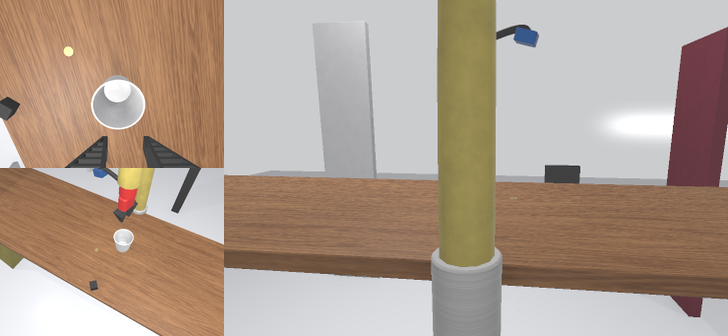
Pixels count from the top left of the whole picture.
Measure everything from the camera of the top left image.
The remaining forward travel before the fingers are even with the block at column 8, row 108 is 0.163 metres.
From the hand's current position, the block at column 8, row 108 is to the left.
